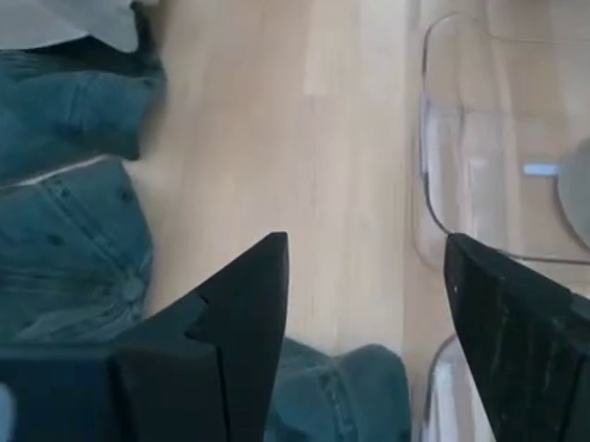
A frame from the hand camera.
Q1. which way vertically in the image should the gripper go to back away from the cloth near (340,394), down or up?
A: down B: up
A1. B: up

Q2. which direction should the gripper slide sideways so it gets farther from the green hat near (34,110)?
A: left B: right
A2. B: right

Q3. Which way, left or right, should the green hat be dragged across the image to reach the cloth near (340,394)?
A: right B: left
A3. A: right

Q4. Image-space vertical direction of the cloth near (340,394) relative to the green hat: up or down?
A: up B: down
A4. B: down

